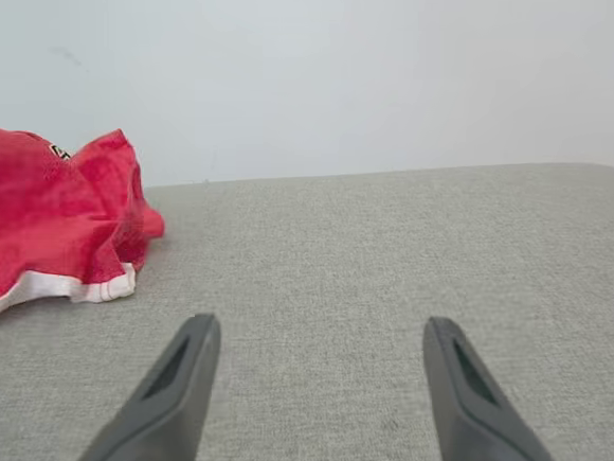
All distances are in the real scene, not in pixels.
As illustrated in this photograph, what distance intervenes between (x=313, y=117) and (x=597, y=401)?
526 millimetres

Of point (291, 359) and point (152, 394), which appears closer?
point (152, 394)

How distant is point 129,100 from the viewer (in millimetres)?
663

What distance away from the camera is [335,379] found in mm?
219

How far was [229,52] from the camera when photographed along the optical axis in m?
0.638

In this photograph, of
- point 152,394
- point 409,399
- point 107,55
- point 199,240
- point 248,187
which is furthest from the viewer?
point 107,55

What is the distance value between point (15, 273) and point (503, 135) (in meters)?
0.607

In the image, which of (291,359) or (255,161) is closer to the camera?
(291,359)

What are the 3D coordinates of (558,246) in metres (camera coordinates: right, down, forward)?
(0.155, 0.010, 0.315)

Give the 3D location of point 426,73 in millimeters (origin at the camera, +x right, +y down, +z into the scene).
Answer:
(147, -193, 648)

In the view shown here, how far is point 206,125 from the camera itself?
679mm

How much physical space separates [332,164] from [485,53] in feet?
0.766

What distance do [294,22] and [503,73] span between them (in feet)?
0.868

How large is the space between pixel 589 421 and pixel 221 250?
8.39 inches

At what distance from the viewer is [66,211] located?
27.9 centimetres

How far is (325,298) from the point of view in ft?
0.883

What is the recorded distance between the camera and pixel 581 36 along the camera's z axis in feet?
2.064

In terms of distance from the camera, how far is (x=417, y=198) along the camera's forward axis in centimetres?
38.8

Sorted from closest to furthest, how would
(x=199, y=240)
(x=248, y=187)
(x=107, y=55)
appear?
(x=199, y=240) < (x=248, y=187) < (x=107, y=55)

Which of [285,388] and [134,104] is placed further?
[134,104]

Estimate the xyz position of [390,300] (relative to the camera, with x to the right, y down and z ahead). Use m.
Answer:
(0.043, 0.037, 0.266)

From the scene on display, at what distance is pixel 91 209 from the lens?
283 millimetres

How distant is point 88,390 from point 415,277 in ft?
0.561
